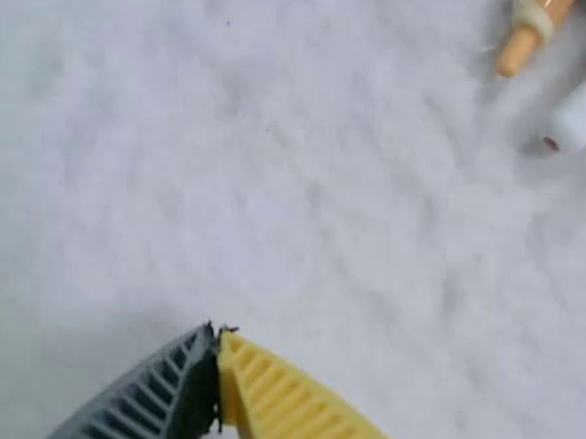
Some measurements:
In this image, which is closer: the point at (156, 1) or the point at (306, 433)?
The point at (306, 433), I think.
In this image, is the point at (248, 205) over 0.3 m away from the camera? Write 1 for yes and 0 for no.
0
Is it more than 0.3 m from the camera to the point at (489, 154)? Write 1 for yes and 0 for no.
0
What depth does the camera see the point at (200, 39) at?
Roughly 0.190 m.
Give me the depth of the point at (227, 258).
0.178 m, roughly.
Distance of the point at (47, 3) from the lens?
0.199 m or so.
